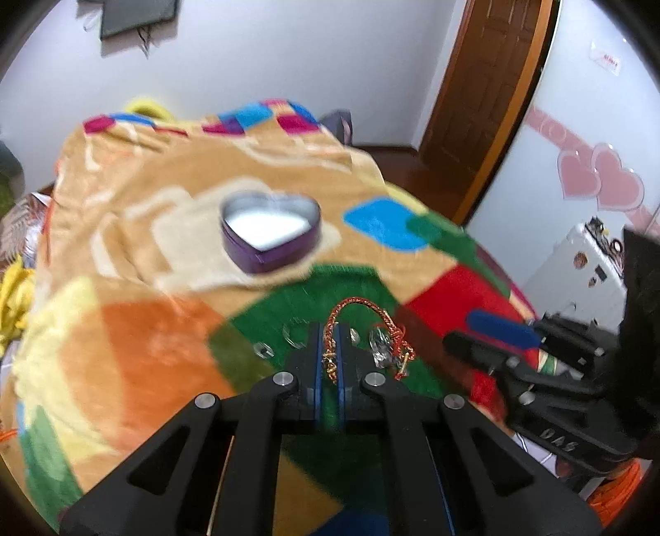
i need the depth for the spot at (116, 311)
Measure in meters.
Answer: The camera is 0.135 meters from the spot at (116, 311).
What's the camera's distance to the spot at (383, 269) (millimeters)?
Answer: I'd estimate 240 millimeters.
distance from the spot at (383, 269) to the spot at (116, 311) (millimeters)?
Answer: I'd say 235 millimeters.
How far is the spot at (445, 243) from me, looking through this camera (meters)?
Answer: It's 0.300 meters away.
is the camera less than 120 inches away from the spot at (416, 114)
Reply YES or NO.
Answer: YES
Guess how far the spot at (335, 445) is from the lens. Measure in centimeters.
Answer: It's about 12.2 centimeters away.
